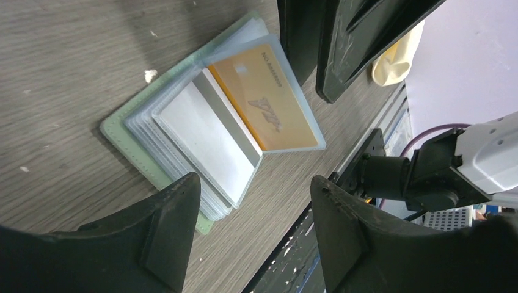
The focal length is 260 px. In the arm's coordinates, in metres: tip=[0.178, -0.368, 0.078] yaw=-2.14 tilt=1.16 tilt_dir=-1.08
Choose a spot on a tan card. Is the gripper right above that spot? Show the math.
Tan card: pixel (269, 101)
Spot straight below the gripper: (211, 177)
Gap right in the image ≈ 0.029 m
Gap up in the image ≈ 0.052 m
Image right, in the arm's axes = (cos(yaw), sin(yaw)) = (cos(-2.14), sin(-2.14)) = (-0.539, -0.842)
Image up, in the arm's axes = (-sin(yaw), cos(yaw)) = (0.842, -0.539)
Move = gap right · image right + gap up · image up = 0.029 · (-0.539, -0.842) + 0.052 · (0.842, -0.539) = (0.028, -0.052) m
Goal = tip + move = (0.178, -0.368) + (0.028, -0.052) = (0.206, -0.420) m
Distance to move = √(0.028² + (-0.052)²) = 0.059 m
Lined up (within 0.02 m)? 0.059 ≥ 0.02, so no
